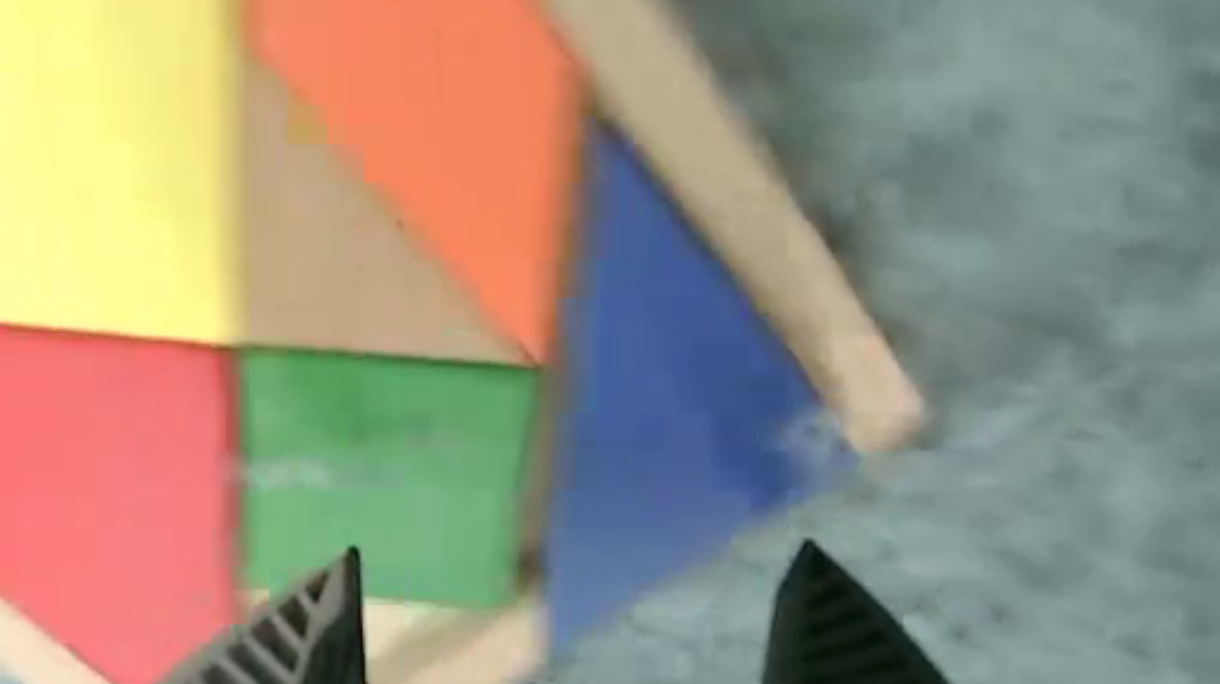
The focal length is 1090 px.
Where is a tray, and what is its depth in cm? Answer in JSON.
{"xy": [721, 164], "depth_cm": 11.0}
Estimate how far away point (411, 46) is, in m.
0.11
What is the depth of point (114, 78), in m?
0.11
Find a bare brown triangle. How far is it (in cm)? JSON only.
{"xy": [349, 236], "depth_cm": 11.6}
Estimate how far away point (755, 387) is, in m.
0.12
